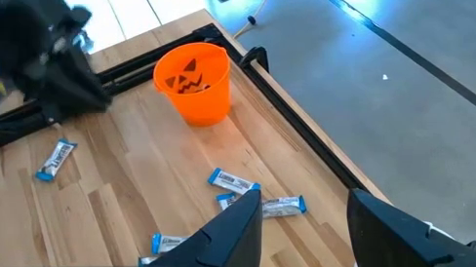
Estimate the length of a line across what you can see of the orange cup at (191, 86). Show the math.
Real size ≈ 16.8 cm
Edges: (191, 43), (191, 124)
Apparent size = 124 - 43 = 81 px
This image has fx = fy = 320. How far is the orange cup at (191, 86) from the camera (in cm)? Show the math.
Depth = focal length × real size / apparent size = 320 × 16.8 / 81 = 66.4 cm
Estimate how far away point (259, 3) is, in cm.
242.9
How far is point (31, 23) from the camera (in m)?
0.314
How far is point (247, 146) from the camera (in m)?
0.640
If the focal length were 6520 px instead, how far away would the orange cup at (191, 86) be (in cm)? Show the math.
Depth = focal length × real size / apparent size = 6520 × 16.8 / 81 = 1352.3 cm
